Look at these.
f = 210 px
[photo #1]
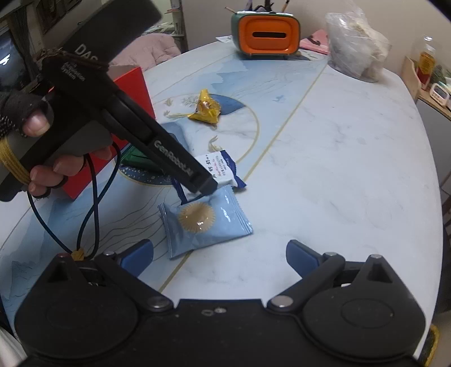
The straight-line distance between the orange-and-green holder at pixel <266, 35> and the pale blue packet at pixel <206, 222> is 547 millimetres.
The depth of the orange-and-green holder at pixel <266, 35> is 456 millimetres.
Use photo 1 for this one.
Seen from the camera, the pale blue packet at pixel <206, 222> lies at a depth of 206 millimetres.
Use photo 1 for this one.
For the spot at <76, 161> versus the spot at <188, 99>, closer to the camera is the spot at <76, 161>.
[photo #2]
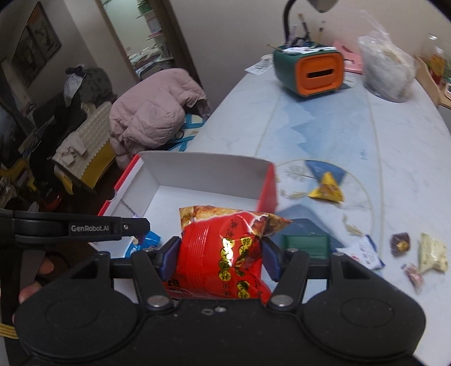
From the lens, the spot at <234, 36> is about 874 millimetres away.
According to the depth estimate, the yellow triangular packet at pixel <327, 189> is 329 millimetres from the camera.
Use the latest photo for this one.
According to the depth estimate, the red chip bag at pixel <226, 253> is 117 millimetres from the camera.
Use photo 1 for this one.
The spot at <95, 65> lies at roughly 90 millimetres from the camera.
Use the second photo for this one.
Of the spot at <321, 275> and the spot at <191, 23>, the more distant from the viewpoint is the spot at <191, 23>.
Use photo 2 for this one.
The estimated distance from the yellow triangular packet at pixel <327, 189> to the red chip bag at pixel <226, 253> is 281 millimetres.
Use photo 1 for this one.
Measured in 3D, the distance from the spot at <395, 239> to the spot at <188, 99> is 411 millimetres.
